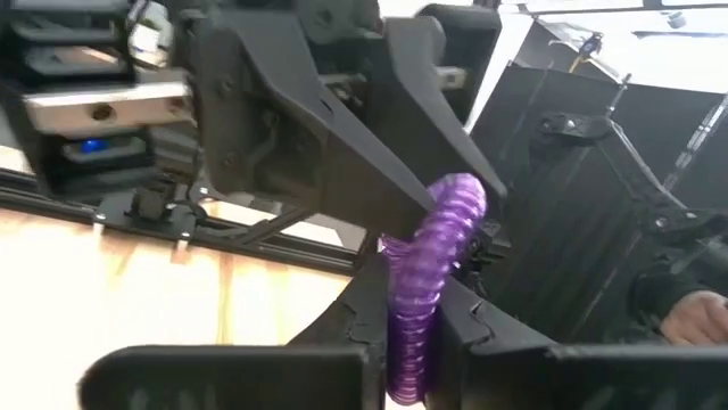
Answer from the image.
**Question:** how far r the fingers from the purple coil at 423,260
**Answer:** 3.4 cm

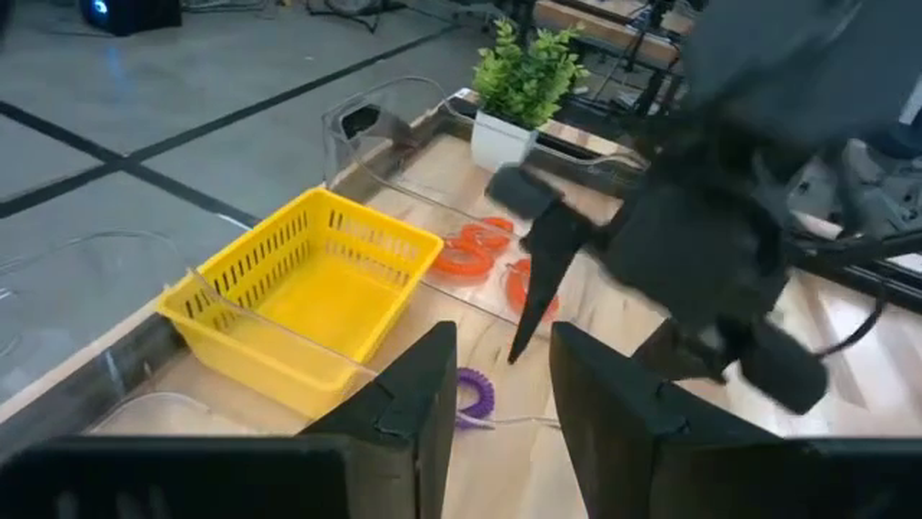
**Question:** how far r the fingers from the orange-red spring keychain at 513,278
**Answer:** 31.5 cm

